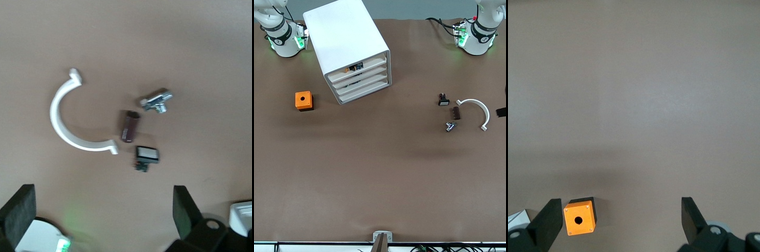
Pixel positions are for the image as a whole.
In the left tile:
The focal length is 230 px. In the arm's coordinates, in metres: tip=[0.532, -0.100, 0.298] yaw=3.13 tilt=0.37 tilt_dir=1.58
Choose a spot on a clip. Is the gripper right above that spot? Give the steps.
Clip: at (65, 128)
Where the gripper would land: (111, 71)
Error right in the picture ≈ -0.101 m
Error up in the picture ≈ -0.121 m
Picture right, in the arm's axes = (cos(yaw), sin(yaw)) = (cos(3.13), sin(3.13)) = (-1.000, 0.012)
Picture up, in the arm's axes = (-sin(yaw), cos(yaw)) = (-0.012, -1.000)
Move = error right × picture right + error up × picture up = -0.101 × (-1.000, 0.012) + (-0.121) × (-0.012, -1.000) = (0.102, 0.120) m
New position = tip + move = (0.532, -0.100) + (0.102, 0.120) = (0.634, 0.020) m
Length of the move = √(0.102² + 0.120²) = 0.157 m
Lined up (within 0.02 m)? 0.157 ≥ 0.02, so no
